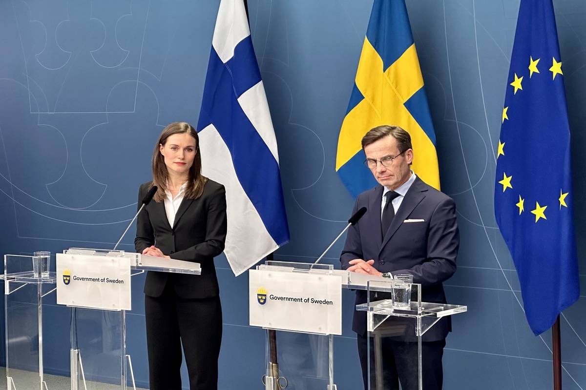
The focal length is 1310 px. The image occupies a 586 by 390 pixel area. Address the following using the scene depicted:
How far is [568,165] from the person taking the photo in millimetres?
5977

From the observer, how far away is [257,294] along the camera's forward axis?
15.2ft

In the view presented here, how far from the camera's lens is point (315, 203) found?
816cm

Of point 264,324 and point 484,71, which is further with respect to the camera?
point 484,71

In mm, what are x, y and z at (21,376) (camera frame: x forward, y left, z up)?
(5863, 1212, -809)

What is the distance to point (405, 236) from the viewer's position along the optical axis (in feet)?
17.3

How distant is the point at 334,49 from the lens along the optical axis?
799 cm

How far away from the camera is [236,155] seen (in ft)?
25.7

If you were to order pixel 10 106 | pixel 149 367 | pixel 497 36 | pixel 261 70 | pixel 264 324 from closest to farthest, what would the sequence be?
pixel 264 324, pixel 149 367, pixel 497 36, pixel 261 70, pixel 10 106

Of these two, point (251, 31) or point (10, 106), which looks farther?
point (10, 106)

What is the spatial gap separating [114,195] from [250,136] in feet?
6.49

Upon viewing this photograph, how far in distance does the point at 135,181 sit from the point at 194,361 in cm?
363

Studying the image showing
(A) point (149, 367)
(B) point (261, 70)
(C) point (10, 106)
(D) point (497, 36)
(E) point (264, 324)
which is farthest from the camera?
(C) point (10, 106)

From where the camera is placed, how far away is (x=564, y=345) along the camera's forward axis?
680 centimetres

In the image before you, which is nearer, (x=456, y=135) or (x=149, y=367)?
(x=149, y=367)

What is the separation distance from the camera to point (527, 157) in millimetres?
6309

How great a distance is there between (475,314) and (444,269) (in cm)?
229

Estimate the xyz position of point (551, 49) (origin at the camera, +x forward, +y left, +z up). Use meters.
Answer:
(6.19, -1.22, 0.69)

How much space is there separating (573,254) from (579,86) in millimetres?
1061

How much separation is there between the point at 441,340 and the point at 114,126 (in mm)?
5119

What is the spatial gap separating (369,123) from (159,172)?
1694mm

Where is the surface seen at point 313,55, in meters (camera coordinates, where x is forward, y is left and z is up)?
(8.13, -0.13, 0.87)

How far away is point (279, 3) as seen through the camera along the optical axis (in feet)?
27.4
